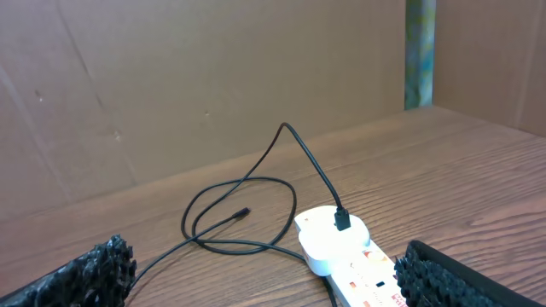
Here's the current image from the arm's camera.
### Locate a white adapter with one point.
328,239

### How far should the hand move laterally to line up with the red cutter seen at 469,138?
This image doesn't seem to have a red cutter in it.

